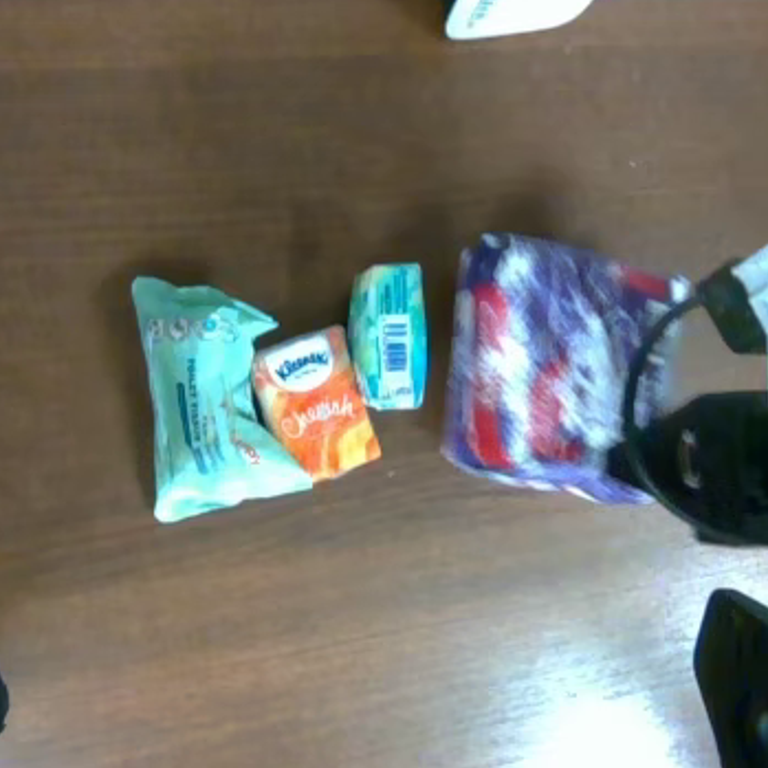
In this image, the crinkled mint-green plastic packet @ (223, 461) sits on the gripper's left.
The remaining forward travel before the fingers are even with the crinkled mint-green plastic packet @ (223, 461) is 0.23 m.
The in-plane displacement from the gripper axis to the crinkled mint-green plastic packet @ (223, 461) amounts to 0.06 m to the left and 0.12 m down.
